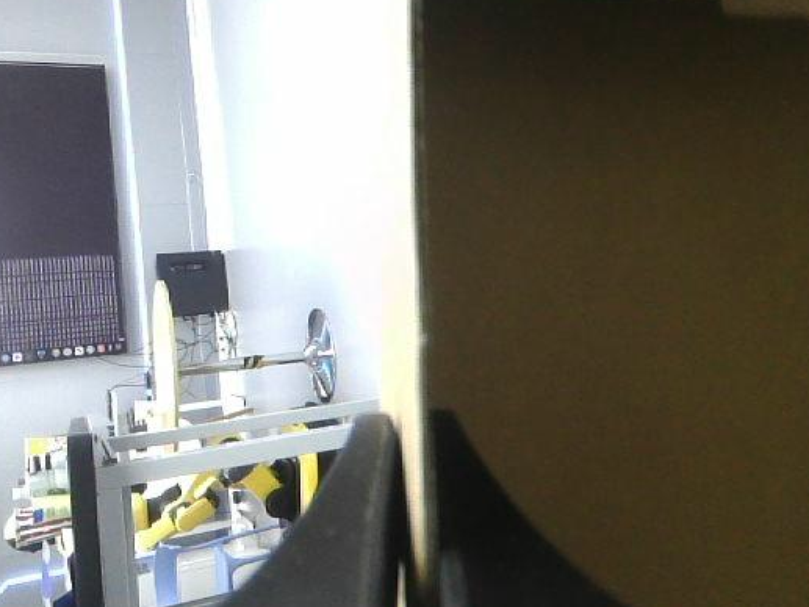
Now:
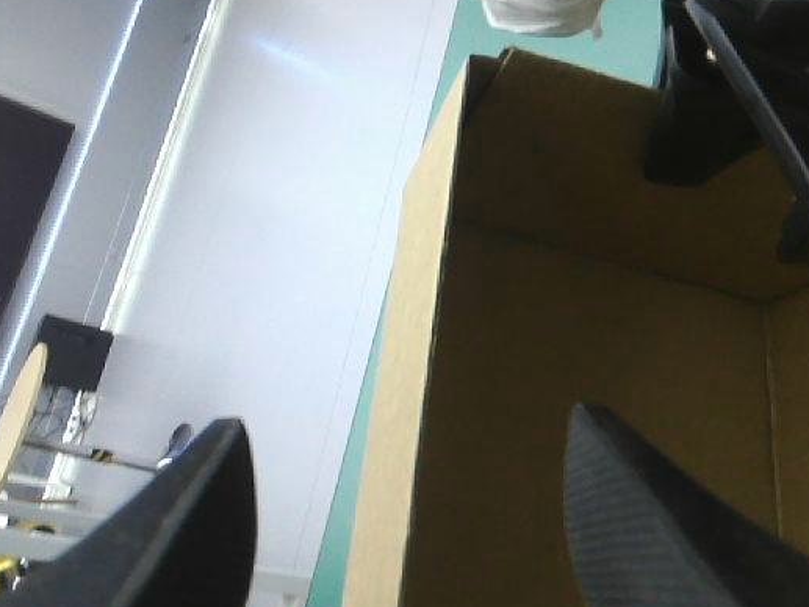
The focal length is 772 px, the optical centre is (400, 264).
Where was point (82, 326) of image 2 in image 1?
[192, 253]
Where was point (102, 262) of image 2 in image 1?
[184, 188]
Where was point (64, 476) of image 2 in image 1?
[233, 390]
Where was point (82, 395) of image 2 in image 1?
[218, 315]
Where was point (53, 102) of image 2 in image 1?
[75, 51]
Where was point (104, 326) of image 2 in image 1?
[211, 247]
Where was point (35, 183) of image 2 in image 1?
[93, 137]
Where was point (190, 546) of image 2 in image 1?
on the gripper
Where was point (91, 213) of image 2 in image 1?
[155, 146]
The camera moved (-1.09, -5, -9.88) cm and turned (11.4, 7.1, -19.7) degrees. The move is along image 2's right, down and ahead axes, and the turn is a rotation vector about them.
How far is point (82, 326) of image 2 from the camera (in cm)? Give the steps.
Match in image 1: (192, 253)
Lens distortion: small
Corrected for the turn = (192, 253) rotated by (-11.4, -7.1, 19.7) degrees = (75, 317)
Disparity in y = 317 − 326 = -9 px, too small to triangulate
Depth by eye ≈ 445.9 cm
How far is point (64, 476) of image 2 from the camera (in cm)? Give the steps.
Match in image 1: (233, 390)
Lens distortion: small
Corrected for the turn = (233, 390) rotated by (-11.4, -7.1, 19.7) degrees = (57, 472)
Disparity in x = 57 − 64 = -7 px, too small to triangulate
Depth by eye ≈ 417.2 cm
